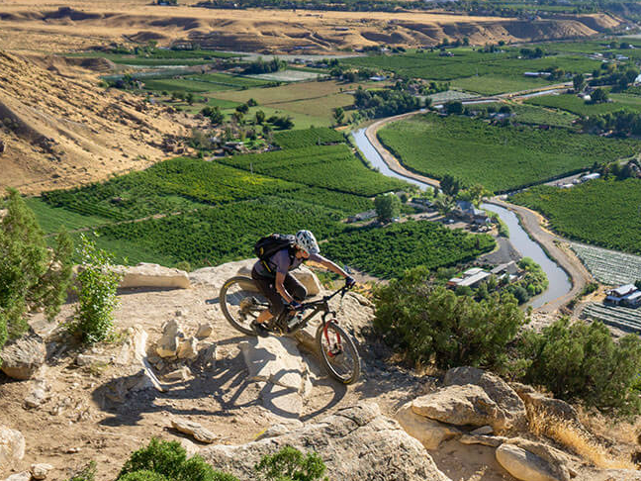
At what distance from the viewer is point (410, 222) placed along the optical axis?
67.7m

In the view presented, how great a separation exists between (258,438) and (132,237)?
52.5 metres

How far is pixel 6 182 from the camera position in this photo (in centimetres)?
5919

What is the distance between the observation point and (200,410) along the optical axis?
35.0 ft

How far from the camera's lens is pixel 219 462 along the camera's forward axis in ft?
24.7

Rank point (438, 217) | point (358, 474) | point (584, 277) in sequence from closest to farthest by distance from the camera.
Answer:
point (358, 474) < point (584, 277) < point (438, 217)

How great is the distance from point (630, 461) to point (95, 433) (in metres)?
8.37

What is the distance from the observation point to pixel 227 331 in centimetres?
1337

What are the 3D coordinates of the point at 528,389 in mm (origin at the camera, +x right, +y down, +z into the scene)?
(3973, 2851, 12662)

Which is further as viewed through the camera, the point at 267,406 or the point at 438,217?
the point at 438,217

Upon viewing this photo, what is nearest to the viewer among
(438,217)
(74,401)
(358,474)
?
(358,474)

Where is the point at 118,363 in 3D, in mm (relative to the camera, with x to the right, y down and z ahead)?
(-2996, 1914, 11344)

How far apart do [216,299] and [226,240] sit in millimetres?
45473

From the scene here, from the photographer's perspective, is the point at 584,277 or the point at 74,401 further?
the point at 584,277

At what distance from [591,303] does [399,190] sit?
28407mm

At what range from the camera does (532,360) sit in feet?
45.6

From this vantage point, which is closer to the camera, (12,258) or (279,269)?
(12,258)

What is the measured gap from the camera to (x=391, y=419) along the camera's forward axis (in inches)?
374

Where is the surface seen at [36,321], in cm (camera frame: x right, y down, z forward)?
(-456, 138, 1257)

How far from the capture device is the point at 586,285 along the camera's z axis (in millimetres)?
56308

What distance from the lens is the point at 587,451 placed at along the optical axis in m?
10.4

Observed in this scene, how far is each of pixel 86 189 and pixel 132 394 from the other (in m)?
57.4

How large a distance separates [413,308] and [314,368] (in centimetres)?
265
